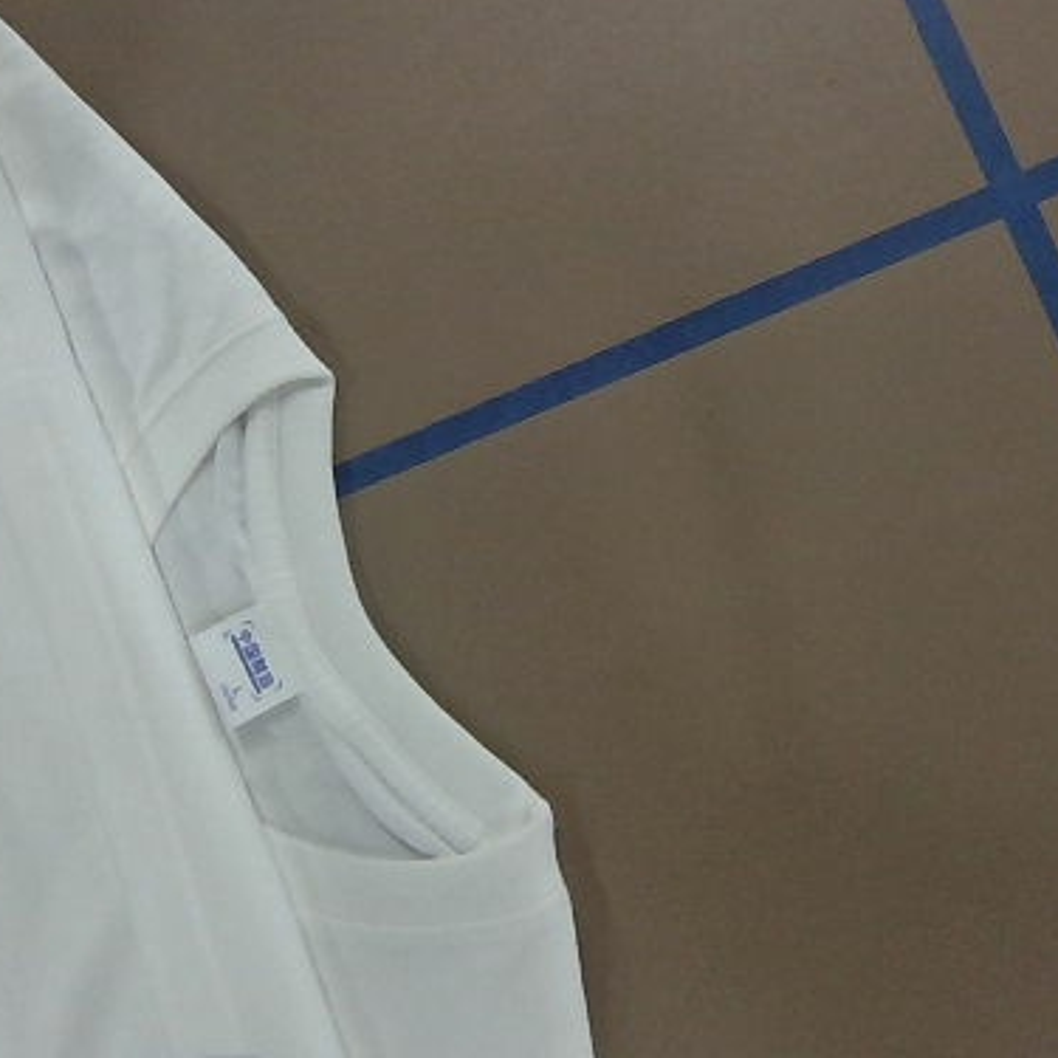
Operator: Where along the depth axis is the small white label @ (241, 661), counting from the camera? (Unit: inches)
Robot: 15 in
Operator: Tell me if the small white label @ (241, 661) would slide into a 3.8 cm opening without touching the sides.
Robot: yes
